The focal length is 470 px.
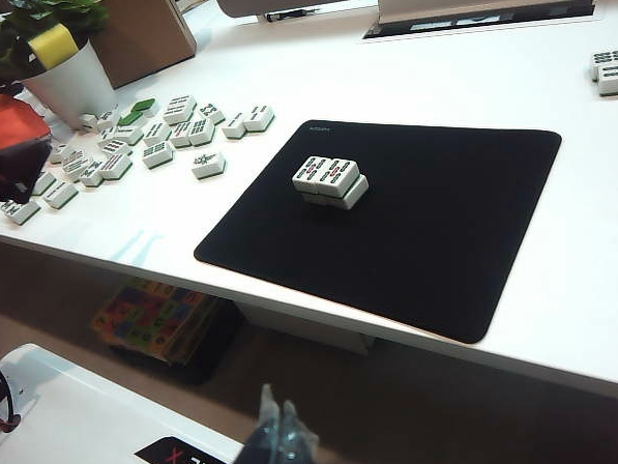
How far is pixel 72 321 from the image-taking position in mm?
1763

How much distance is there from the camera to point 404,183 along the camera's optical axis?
0.549 meters

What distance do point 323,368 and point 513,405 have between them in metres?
0.480

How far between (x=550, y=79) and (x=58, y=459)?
0.703 metres

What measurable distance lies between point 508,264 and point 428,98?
1.060ft

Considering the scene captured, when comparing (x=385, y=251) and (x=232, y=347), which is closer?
(x=385, y=251)

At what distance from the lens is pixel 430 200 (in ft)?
1.691

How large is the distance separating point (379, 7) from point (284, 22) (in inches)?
9.95

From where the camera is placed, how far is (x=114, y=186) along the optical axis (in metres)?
0.786

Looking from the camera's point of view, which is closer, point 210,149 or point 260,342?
point 210,149

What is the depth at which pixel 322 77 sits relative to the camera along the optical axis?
0.819 meters

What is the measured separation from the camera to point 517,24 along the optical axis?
28.41 inches

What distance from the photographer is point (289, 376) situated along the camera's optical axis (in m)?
1.293

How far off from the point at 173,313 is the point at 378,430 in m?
0.641

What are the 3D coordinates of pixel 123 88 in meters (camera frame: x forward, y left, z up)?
(1.107, 0.427, 0.331)

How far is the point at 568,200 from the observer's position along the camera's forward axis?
45.5 centimetres

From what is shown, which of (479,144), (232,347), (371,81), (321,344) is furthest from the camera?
(232,347)

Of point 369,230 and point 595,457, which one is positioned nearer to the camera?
point 369,230

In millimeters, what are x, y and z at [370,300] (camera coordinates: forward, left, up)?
(450, -59, -66)

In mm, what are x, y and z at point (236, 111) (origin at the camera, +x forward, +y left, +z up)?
(835, 127, 212)

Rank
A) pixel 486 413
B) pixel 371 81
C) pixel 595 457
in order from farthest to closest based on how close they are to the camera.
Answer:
pixel 486 413, pixel 595 457, pixel 371 81

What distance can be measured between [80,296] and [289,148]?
58.51 inches

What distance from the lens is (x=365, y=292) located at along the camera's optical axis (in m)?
0.458
